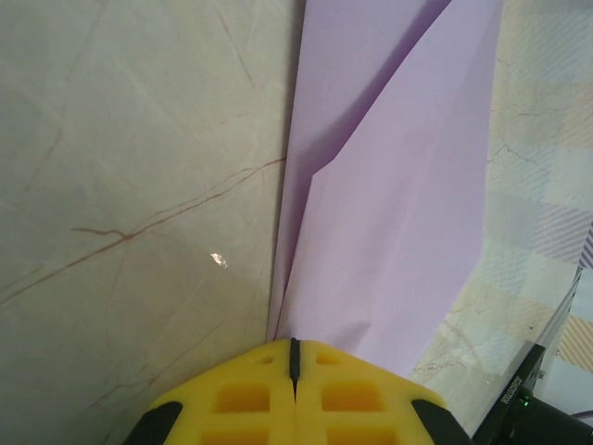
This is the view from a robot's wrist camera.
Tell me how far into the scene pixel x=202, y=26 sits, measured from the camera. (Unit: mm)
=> Around 57mm
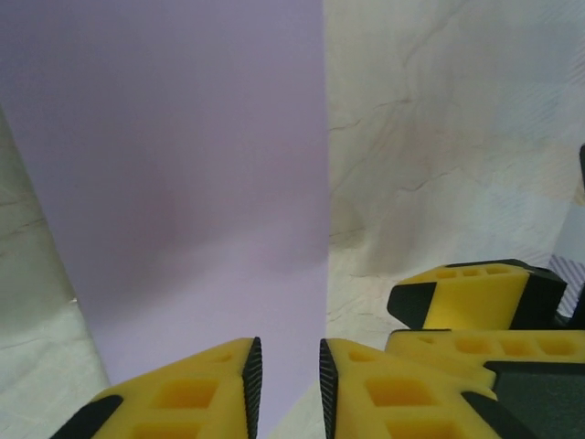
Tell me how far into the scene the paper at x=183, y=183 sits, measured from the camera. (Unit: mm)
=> Around 109mm
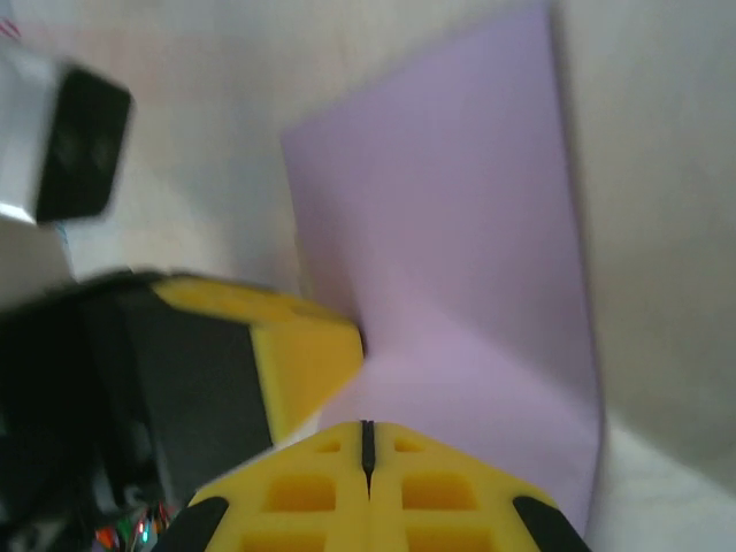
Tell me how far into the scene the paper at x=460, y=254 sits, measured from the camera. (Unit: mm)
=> Around 111mm
